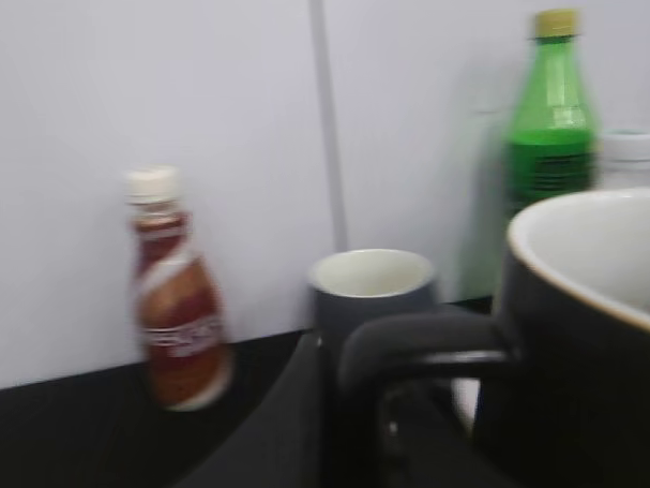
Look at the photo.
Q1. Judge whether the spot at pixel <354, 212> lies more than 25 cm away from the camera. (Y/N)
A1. Y

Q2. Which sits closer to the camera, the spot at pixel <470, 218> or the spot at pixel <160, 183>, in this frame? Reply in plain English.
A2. Of the spot at pixel <470, 218> and the spot at pixel <160, 183>, the lower depth value goes to the spot at pixel <160, 183>.

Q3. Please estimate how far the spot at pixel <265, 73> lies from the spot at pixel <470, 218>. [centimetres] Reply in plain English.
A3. The Euclidean distance from the spot at pixel <265, 73> to the spot at pixel <470, 218> measures 20.5 cm.

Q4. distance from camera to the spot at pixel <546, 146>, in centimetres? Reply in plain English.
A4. In camera coordinates, the spot at pixel <546, 146> has a depth of 35.5 cm.

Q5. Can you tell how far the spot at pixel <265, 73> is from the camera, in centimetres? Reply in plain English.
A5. The depth of the spot at pixel <265, 73> is 37.8 cm.

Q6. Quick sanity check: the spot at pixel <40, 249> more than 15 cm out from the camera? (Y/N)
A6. Y

